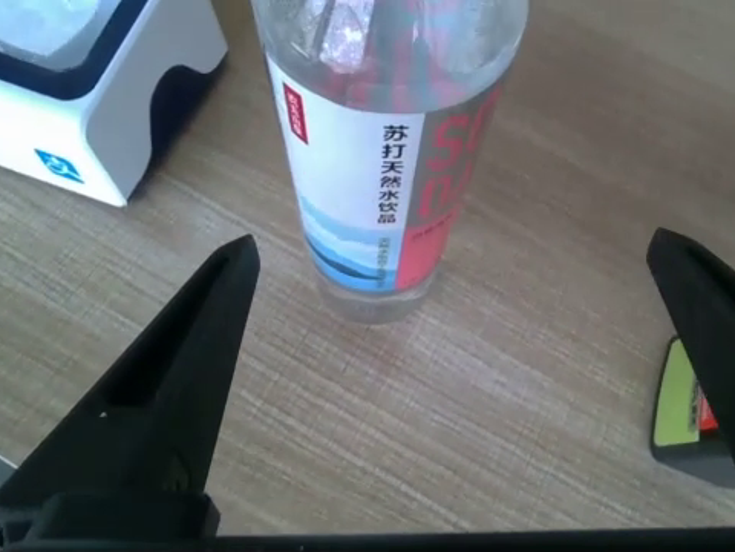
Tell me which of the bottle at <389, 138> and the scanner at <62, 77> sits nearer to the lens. Closer: the bottle
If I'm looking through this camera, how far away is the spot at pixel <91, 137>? Around 209 mm.
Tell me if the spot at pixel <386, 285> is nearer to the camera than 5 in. no
